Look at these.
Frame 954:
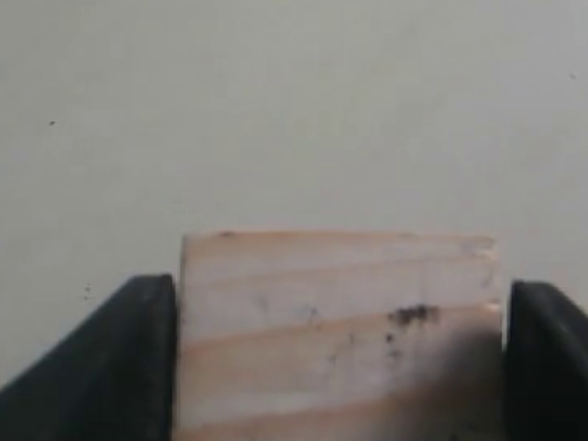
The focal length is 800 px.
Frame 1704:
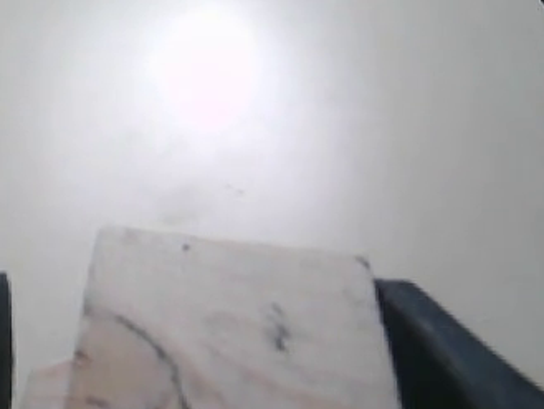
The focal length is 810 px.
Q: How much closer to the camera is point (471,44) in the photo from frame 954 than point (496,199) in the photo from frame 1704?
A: 194 mm
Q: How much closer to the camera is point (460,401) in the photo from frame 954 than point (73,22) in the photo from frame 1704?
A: 486 mm
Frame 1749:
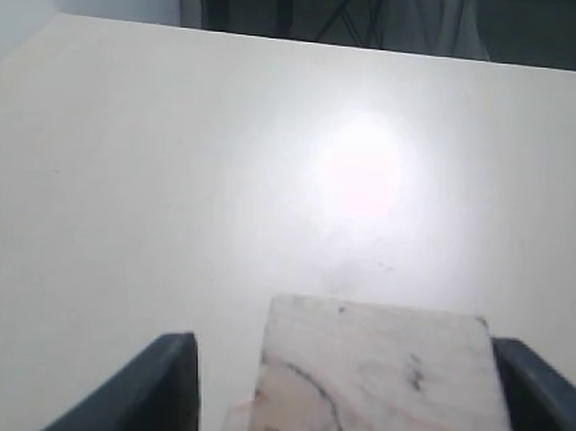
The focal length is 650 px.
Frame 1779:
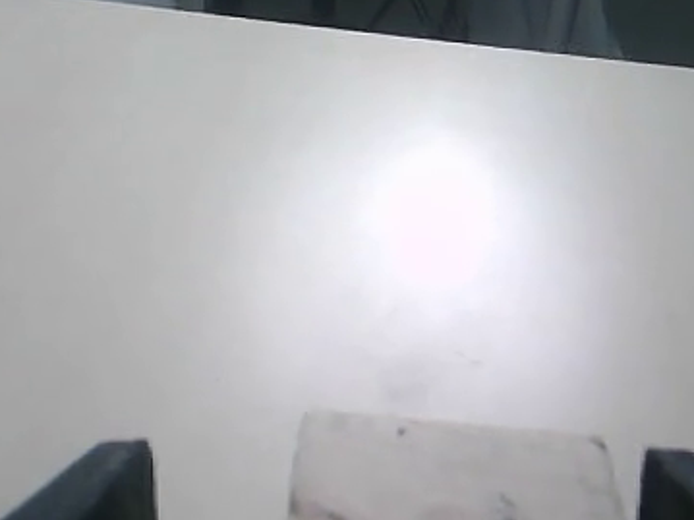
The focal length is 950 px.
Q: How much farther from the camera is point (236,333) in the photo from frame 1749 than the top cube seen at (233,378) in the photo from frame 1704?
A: 321 mm
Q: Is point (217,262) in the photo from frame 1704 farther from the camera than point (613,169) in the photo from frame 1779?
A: No
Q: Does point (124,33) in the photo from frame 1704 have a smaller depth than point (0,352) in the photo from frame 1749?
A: No
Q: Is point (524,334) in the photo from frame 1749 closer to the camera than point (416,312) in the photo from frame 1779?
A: Yes
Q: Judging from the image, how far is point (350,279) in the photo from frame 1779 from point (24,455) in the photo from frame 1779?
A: 198 mm
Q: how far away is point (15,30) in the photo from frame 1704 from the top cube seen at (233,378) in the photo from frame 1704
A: 533 mm
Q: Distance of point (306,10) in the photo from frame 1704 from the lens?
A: 673 mm
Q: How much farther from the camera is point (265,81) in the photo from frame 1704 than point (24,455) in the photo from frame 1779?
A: 165 mm
